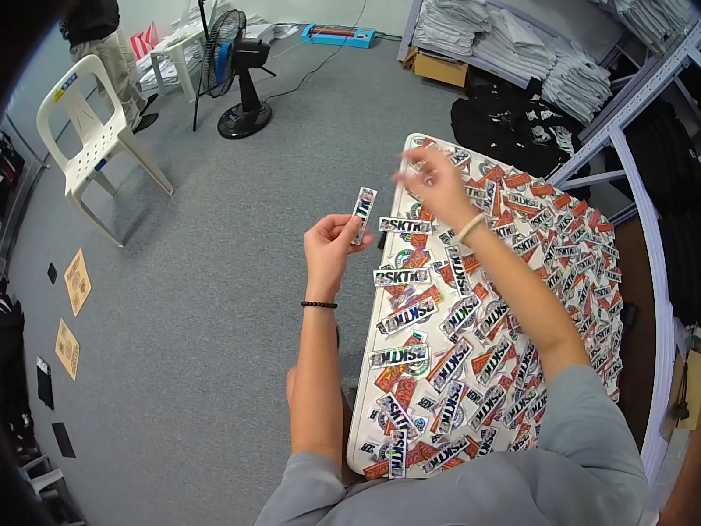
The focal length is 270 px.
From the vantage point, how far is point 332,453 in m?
0.281

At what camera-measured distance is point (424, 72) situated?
3.925 feet

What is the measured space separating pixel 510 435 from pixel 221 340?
85.1 cm

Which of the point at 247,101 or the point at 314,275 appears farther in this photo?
the point at 247,101

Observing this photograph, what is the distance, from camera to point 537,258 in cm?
40.7

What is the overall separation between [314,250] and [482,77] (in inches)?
68.53

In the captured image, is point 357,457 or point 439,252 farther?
point 439,252

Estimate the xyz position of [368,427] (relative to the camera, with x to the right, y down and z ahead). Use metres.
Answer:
(0.019, 0.222, 0.316)

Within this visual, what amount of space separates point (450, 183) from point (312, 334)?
26.3cm

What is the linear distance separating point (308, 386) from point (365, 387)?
7.7 centimetres

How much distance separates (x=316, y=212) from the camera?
0.971 metres

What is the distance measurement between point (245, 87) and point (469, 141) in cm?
102.5

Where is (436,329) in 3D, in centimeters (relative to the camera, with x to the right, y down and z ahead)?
(12.1, 9.5, 36.1)

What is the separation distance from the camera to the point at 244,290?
87.4 cm

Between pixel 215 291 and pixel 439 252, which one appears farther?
pixel 215 291

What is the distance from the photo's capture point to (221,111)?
1.135 m

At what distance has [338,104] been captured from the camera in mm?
1157

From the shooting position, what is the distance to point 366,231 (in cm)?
38.8

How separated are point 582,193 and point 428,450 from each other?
1.423m

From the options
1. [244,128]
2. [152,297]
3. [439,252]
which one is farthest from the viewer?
[244,128]

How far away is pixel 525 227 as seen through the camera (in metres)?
0.425

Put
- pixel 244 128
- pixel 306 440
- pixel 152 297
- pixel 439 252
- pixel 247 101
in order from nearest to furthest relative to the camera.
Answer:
pixel 306 440, pixel 439 252, pixel 152 297, pixel 247 101, pixel 244 128

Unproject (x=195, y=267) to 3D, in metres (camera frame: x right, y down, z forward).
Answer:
(-0.579, 0.008, 0.884)
